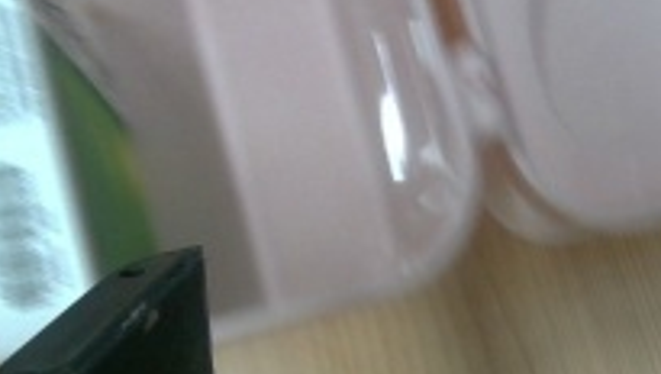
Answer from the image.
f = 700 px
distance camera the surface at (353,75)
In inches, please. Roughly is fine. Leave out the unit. 11
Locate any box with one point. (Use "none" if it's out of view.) (266,78)
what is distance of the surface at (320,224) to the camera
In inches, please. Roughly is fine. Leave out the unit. 11
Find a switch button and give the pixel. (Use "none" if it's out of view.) none
